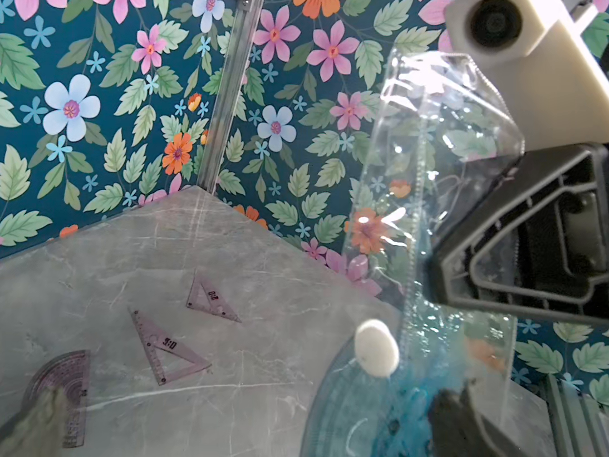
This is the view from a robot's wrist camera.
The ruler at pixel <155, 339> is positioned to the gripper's left.
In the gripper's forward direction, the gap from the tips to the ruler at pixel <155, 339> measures twenty-eight centimetres.
